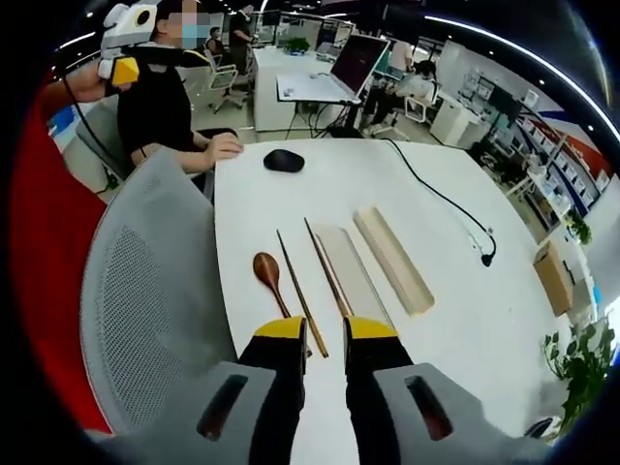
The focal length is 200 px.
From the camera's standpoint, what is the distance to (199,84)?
102.90 inches

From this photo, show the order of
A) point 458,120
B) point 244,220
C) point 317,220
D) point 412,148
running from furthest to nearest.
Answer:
point 458,120 > point 412,148 > point 317,220 > point 244,220

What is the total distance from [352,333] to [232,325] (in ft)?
0.795

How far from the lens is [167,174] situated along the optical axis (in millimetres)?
263

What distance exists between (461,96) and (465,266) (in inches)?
210.34

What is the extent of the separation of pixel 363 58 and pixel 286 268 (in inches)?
28.90

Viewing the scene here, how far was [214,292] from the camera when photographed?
1.032ft

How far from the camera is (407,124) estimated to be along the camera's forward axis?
2.976 metres

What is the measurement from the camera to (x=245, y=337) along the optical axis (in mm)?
251

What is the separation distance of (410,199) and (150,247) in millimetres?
565

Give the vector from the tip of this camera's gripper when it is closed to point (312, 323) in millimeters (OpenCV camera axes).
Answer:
(-22, 88, 154)

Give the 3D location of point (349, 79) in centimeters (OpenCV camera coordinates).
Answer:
(10.9, -54.2, 60.8)

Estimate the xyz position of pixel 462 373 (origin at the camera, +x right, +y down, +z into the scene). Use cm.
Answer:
(27.3, 28.0, 24.1)

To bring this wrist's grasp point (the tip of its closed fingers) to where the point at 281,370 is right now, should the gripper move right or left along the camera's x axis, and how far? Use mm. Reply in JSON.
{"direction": "left", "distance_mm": 26}

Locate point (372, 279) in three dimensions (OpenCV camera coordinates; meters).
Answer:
(0.093, 0.092, 0.343)

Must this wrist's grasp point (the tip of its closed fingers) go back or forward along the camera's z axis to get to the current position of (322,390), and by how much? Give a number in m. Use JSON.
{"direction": "forward", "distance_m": 0.093}

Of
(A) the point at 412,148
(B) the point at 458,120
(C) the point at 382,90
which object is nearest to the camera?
(A) the point at 412,148

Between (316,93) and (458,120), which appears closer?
(316,93)

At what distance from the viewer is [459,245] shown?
43.2cm

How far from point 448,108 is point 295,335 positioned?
3875 millimetres

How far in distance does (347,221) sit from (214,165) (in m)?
0.365

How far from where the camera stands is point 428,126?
318.1cm

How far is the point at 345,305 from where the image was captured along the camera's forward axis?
0.307 metres

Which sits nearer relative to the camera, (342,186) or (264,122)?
(342,186)

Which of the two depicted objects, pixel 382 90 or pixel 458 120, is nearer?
pixel 382 90

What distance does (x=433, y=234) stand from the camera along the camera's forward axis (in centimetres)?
43.5

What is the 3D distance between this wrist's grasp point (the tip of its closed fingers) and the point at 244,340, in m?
0.201
